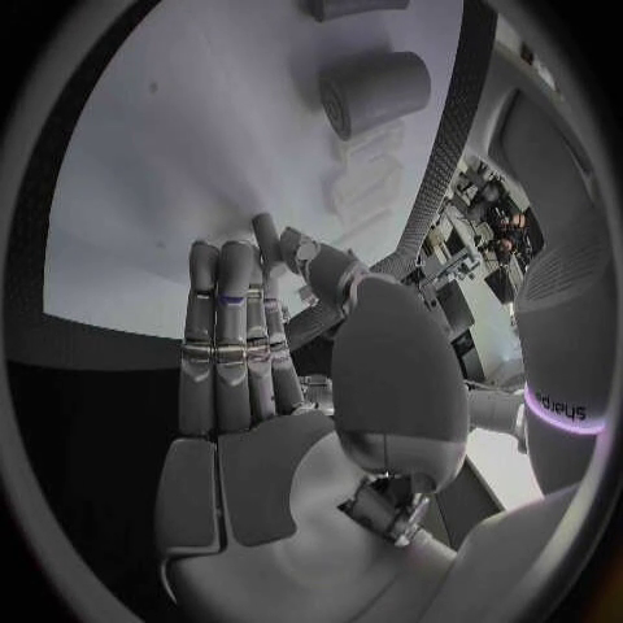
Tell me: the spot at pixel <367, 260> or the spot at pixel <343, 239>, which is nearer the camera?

The spot at pixel <343, 239>

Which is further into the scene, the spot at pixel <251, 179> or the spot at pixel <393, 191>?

The spot at pixel <393, 191>

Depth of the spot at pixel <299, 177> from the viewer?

11.7 centimeters

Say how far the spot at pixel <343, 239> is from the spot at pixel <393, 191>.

8.0 centimeters

